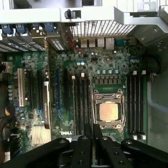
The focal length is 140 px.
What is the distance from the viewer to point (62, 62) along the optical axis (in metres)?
0.317

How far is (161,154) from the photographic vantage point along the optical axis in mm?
83

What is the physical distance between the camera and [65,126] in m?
0.324

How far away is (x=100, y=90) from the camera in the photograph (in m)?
0.320

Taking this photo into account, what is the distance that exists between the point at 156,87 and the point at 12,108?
1.049 feet

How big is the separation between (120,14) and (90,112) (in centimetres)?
21.4

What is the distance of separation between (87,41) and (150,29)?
13.8 cm

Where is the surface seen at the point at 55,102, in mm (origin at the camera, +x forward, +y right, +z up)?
(284, -59, -38)

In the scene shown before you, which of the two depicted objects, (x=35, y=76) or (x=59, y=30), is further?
(x=35, y=76)

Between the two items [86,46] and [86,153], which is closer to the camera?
[86,153]

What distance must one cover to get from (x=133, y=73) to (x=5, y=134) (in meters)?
0.321

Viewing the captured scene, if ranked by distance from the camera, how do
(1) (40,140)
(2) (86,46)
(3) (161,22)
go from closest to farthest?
(3) (161,22), (2) (86,46), (1) (40,140)

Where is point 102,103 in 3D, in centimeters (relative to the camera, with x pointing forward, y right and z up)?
(31.6, 4.1, -4.6)

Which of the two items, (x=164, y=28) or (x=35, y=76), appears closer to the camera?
(x=164, y=28)

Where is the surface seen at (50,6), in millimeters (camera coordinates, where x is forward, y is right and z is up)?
(323, -78, 184)

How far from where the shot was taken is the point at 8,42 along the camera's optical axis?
23.1 centimetres

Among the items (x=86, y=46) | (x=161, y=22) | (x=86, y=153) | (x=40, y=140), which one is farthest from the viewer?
(x=40, y=140)

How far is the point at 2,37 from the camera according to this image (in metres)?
0.211

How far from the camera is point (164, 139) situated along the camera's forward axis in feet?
0.846

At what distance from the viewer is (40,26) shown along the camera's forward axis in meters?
0.201

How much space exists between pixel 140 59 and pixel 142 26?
0.387ft

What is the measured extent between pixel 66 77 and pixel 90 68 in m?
0.058

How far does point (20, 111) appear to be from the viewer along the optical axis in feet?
1.024
